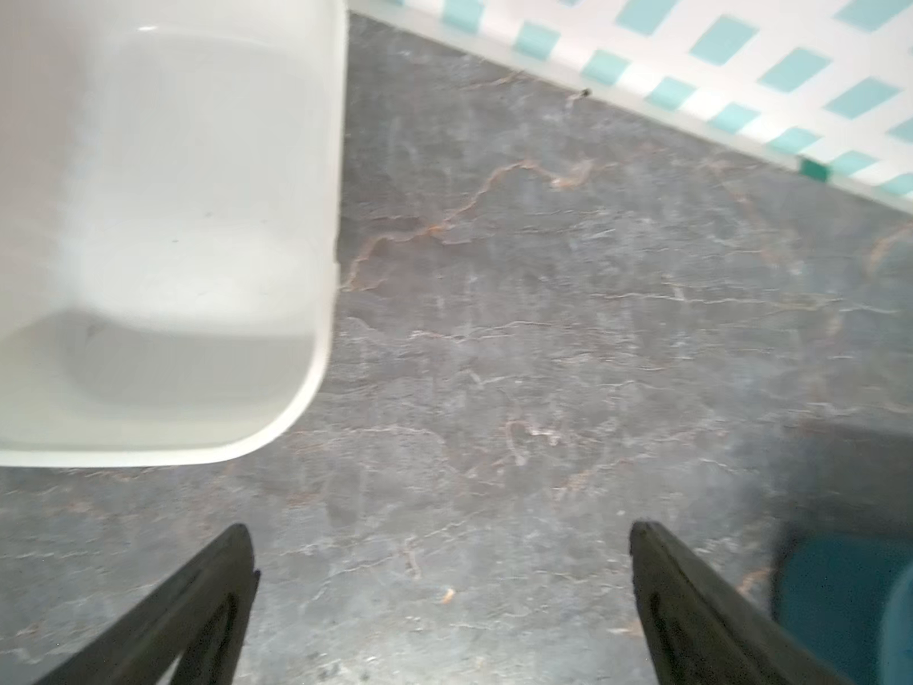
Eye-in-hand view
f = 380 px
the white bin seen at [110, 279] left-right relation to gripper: left
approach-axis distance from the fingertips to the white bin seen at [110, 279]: 5.6 inches
